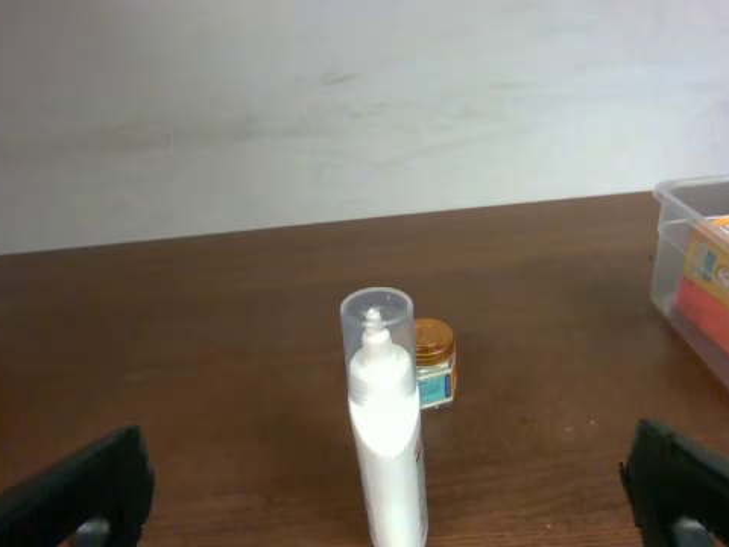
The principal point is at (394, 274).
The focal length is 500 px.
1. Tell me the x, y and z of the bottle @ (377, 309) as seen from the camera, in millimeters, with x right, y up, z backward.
[-6, -13, -192]
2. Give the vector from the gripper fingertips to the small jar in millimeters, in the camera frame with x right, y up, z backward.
[27, -4, -222]
